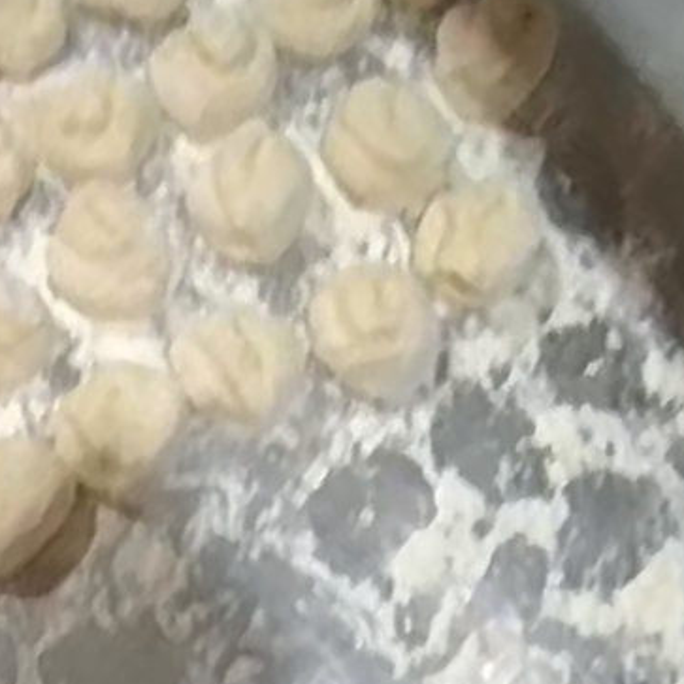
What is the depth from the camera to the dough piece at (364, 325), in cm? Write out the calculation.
Edges: (374, 263), (374, 403)
Physical size parallel to the image plane: about 6.0 cm
Apparent size = 403 - 263 = 140 px
Focal length: about 1230 px
Depth = focal length * physical size / apparent size = 1230 * 6.0 / 140 = 52.7 cm
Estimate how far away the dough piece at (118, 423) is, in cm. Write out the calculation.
Edges: (168, 373), (71, 470)
Physical size parallel to the image plane: about 5.7 cm
Apparent size = sqrt((168 - 71)^2 + (470 - 373)^2) = 137 px
Depth = focal length * physical size / apparent size = 1230 * 5.7 / 137 = 51.2 cm
